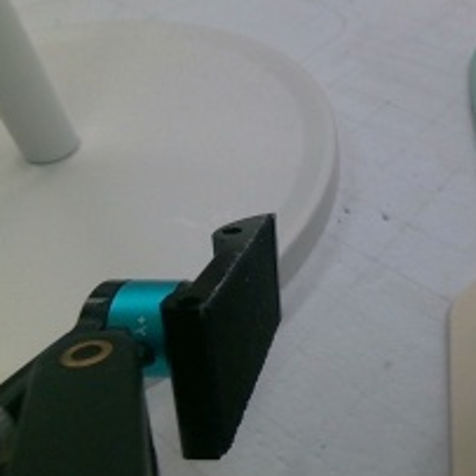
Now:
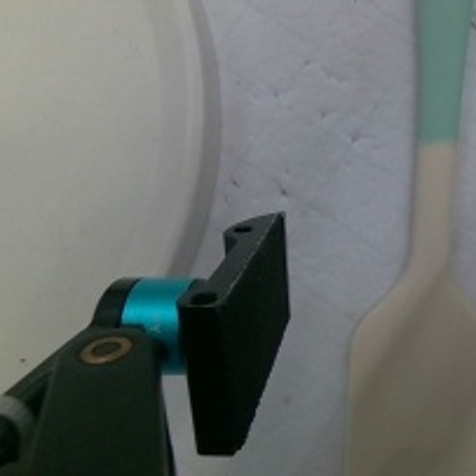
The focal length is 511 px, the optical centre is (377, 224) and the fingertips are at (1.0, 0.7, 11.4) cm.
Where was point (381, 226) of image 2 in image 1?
[465, 238]
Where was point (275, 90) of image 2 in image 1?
[379, 163]
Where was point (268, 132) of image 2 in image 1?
[373, 184]
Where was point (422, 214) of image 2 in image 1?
out of view
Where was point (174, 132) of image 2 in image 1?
[312, 165]
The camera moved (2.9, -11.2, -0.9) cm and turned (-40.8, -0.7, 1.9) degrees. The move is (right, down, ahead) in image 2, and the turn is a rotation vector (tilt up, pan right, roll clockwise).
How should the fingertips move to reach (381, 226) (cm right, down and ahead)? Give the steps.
Same point in image 1: (465, 238)
Lens distortion: small
Corrected for the turn = (465, 238) rotated by (40.8, 0.7, -1.9) degrees = (492, -198)
Parallax in y = -198 − 226 = -424 px
Pixels from centre = -198 − 224 = -422 px
Depth = (focal length × move down − pixels from centre × move ahead) ÷ parallax = (511 × (-11.2) − (-422) × (-0.9)) ÷ (-424) = (-5723.2 − 379.8) ÷ (-424) = -6103 ÷ (-424) = 14.4 cm
Right of the camera = (x − centre x) × depth ÷ focal length = (381 − 377) × 14.4 ÷ 511 = 0.1 cm
Down from the camera = (y − centre y) × depth ÷ focal length = (226 − 224) × 14.4 ÷ 511 = 0.1 cm
From the fingertips = (right, down, depth) − fingertips = (0.1, 0.1, 14.4) − (1.0, 0.7, 11.4) = (-0.9, -0.6, 3.0) cm
Would the fingertips close on that exact spot? no
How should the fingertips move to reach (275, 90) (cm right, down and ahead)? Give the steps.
Same point in image 1: (379, 163)
Lens distortion: small
Corrected for the turn = (379, 163) rotated by (40.8, 0.7, -1.9) degrees = (377, -336)
Parallax in y = -336 − 90 = -426 px
Pixels from centre = -336 − 224 = -560 px
Depth = (focal length × move down − pixels from centre × move ahead) ÷ parallax = (511 × (-11.2) − (-560) × (-0.9)) ÷ (-426) = (-5723.2 − 504) ÷ (-426) = -6227.2 ÷ (-426) = 14.6 cm
Right of the camera = (x − centre x) × depth ÷ focal length = (275 − 377) × 14.6 ÷ 511 = -2.9 cm
Down from the camera = (y − centre y) × depth ÷ focal length = (90 − 224) × 14.6 ÷ 511 = -3.8 cm
From the fingertips = (right, down, depth) − fingertips = (-2.9, -3.8, 14.6) − (1.0, 0.7, 11.4) = (-3.9, -4.5, 3.2) cm
Would the fingertips close on that exact spot? no
